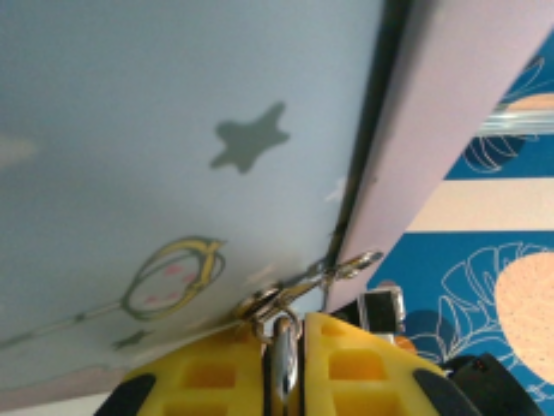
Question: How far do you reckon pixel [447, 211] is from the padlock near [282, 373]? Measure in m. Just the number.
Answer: 0.732

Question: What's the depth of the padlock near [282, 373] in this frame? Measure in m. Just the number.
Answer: 0.063

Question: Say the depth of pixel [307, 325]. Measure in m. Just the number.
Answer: 0.083

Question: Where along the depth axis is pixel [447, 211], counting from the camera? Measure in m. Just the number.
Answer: 0.704

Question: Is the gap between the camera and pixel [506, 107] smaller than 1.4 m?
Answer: Yes

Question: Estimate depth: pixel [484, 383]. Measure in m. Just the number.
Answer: 0.222

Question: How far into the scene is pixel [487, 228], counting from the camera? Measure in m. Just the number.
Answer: 0.689

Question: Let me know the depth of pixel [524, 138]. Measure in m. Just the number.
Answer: 0.737

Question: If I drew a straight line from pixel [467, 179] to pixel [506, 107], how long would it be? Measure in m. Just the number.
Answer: 0.176

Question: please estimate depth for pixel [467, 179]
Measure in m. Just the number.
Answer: 0.721

